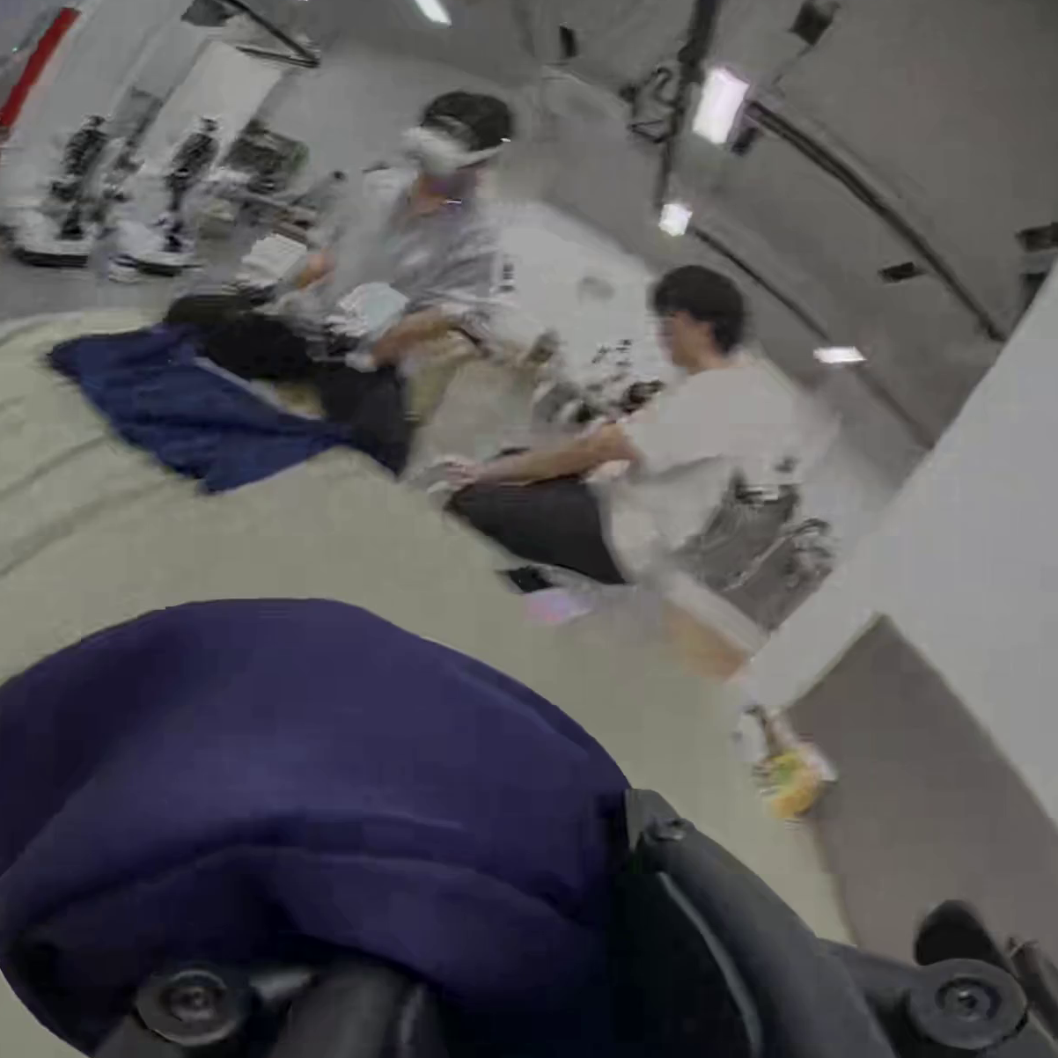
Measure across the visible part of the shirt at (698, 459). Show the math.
True size ≈ 27.6 cm
Endpoints: (657, 397), (723, 497)
Size in the image = √((723 − 657)² + (497 − 397)²) = 120 px
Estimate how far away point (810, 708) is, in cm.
107.0
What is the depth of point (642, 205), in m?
6.654
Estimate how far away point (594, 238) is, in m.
7.005
